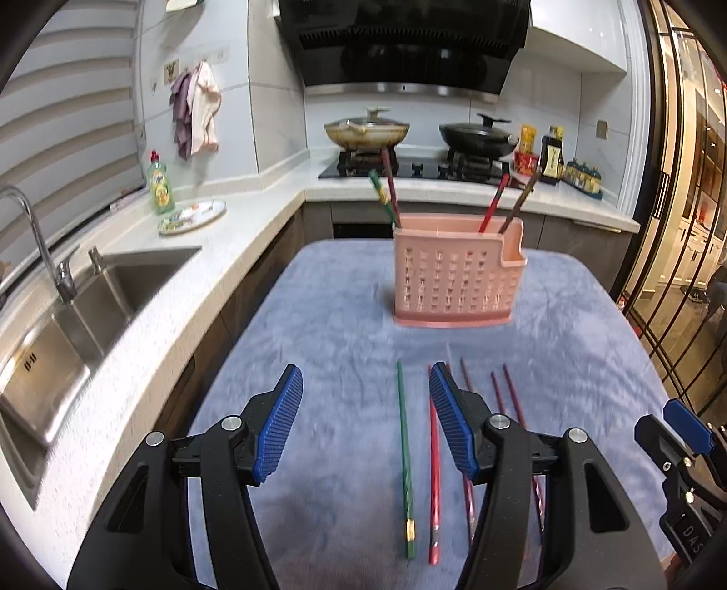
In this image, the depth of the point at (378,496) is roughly 212 mm.
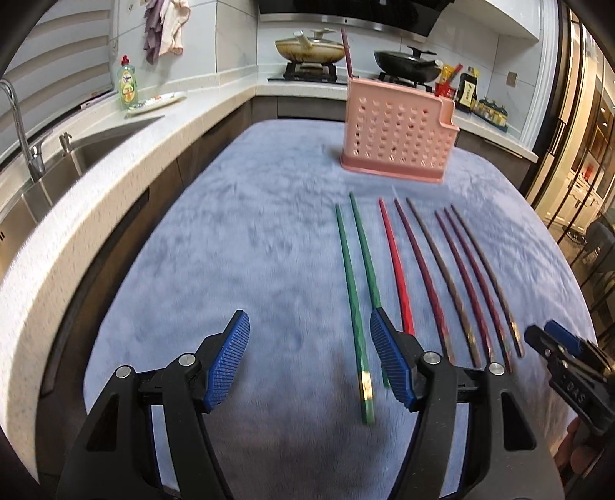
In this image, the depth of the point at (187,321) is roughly 172 mm.
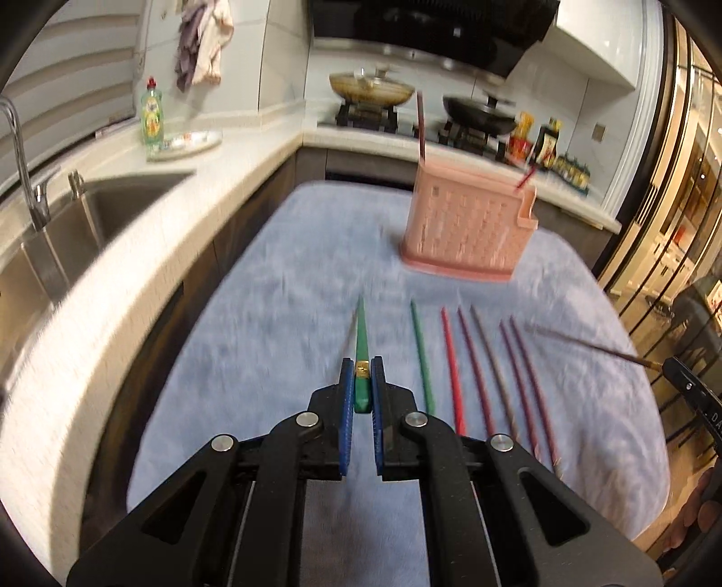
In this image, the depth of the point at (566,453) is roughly 197 mm.
